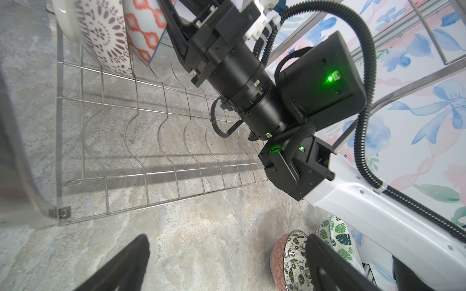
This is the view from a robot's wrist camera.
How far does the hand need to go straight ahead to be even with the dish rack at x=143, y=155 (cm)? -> 15.3 cm
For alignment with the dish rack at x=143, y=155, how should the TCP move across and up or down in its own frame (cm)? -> left by 12.5 cm, down by 2.8 cm
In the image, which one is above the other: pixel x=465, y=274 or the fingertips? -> the fingertips
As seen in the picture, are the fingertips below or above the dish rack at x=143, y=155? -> below
